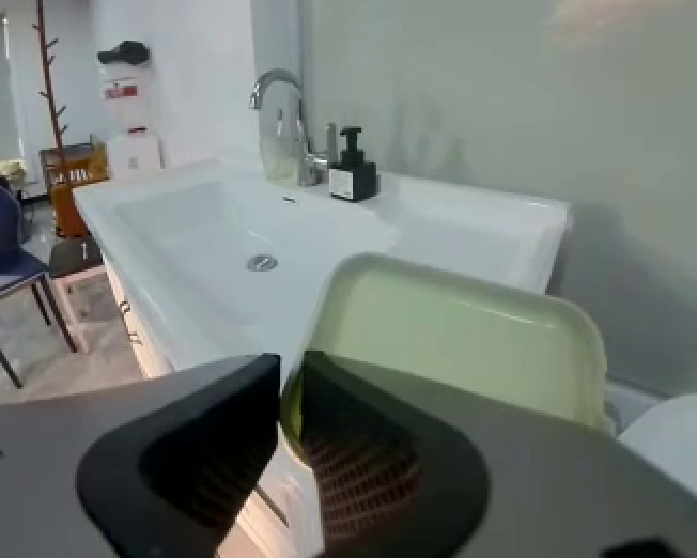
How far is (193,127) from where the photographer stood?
1.12 meters

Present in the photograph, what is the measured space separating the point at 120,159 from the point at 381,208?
158.9 centimetres

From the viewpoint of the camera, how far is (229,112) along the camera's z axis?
2.934 feet

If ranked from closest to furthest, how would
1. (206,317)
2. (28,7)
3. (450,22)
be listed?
(206,317) < (450,22) < (28,7)

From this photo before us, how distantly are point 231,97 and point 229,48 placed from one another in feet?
0.52

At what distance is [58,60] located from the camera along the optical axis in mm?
2322

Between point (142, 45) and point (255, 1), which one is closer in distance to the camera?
point (255, 1)

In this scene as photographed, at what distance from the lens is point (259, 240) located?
753 mm

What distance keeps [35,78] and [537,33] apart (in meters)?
4.89

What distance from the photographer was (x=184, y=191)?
2.489 ft

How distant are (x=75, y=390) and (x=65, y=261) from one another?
0.53 meters

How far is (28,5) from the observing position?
172.5 centimetres

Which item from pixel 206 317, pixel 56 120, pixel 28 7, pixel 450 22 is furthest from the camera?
pixel 28 7

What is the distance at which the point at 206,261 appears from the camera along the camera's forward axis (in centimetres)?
67.5

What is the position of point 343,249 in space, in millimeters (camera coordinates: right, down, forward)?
(-10, -56, 619)

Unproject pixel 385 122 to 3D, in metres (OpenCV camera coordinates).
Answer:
(0.100, -0.374, 0.722)

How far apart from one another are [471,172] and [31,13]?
4975 mm

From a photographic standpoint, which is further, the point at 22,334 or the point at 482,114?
the point at 22,334

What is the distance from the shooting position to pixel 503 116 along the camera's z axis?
0.55 m

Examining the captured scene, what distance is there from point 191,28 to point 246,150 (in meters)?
0.60

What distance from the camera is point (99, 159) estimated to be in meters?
2.38

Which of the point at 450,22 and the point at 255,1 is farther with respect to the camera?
the point at 255,1

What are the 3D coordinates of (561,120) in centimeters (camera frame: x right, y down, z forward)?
(39.4, -25.9, 48.9)
